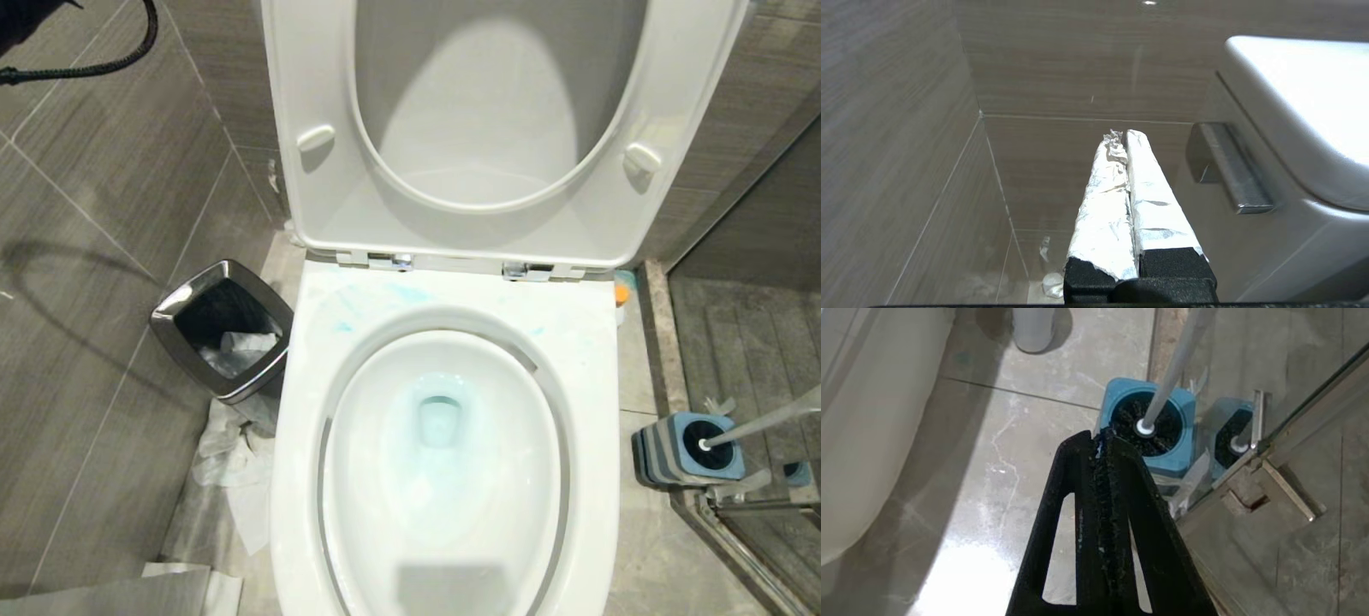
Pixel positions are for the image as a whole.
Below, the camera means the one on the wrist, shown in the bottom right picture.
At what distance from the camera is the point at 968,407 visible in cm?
74.0

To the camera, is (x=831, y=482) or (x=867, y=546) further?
(x=867, y=546)

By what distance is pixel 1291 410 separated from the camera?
36.7cm

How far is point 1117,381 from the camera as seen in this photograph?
1.940ft

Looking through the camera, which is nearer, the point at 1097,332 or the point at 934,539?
the point at 934,539

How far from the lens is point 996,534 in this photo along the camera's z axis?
0.69 metres

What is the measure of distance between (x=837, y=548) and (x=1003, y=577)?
209 mm

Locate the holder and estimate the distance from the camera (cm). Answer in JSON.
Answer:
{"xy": [1183, 452], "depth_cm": 56.9}

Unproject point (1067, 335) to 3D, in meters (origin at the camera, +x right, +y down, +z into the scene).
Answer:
(-0.044, -0.192, 0.806)

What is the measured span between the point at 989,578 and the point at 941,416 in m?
0.24

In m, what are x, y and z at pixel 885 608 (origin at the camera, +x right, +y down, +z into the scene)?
(-0.262, 0.183, 0.636)

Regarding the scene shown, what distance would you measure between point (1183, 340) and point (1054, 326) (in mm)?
406

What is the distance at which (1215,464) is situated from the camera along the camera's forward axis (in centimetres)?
49.5

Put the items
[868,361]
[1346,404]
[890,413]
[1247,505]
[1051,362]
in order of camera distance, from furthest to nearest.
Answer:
[1051,362] > [890,413] > [868,361] > [1247,505] > [1346,404]

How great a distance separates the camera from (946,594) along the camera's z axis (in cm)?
65.1

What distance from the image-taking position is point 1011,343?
0.79 meters

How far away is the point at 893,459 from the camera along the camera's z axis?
0.67 m

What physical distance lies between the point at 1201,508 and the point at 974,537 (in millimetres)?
310
